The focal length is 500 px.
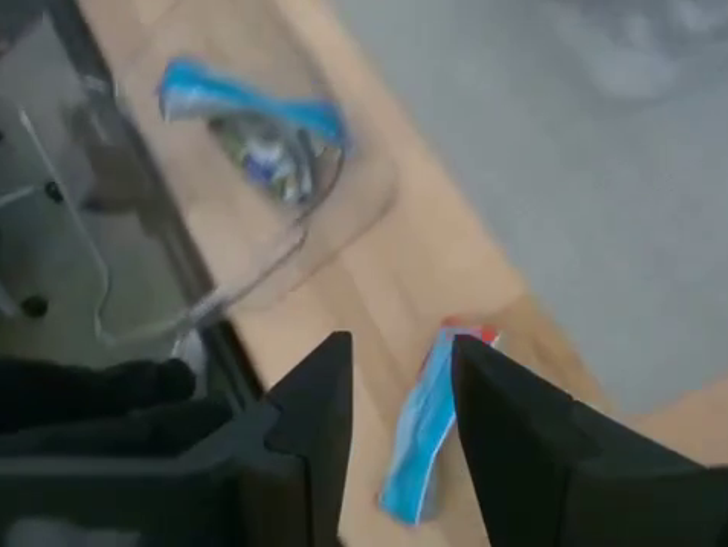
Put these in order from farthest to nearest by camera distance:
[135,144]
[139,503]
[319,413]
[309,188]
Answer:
[135,144]
[309,188]
[319,413]
[139,503]

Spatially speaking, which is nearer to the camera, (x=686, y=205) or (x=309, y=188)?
(x=686, y=205)

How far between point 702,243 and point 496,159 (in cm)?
10.8

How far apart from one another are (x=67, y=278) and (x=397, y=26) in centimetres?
151.4

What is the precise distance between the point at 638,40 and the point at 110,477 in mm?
299

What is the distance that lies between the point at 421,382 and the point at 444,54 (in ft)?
0.626

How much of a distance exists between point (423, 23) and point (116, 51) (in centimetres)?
26.0

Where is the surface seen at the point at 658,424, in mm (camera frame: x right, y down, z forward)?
(143, 73, 239)

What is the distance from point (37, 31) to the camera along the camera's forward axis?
0.415m

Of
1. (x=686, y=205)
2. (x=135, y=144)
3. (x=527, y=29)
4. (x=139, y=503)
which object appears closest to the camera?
(x=139, y=503)

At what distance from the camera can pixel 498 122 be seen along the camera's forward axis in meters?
0.276

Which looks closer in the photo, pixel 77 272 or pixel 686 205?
pixel 686 205

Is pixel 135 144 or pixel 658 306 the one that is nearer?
pixel 658 306

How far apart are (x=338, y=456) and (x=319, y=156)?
26.2 centimetres

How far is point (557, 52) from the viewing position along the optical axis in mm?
266

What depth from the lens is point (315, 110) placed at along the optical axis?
0.944ft

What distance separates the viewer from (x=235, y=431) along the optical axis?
0.203 ft

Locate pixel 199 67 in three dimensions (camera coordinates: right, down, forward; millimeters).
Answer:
(-98, -122, 290)

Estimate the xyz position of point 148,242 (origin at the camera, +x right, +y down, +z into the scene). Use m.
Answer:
(-0.160, -0.023, 0.364)

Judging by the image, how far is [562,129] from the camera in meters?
0.262

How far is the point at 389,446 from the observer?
11.38 inches

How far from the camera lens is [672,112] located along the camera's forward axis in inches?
9.55

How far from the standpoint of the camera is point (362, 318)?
302 mm
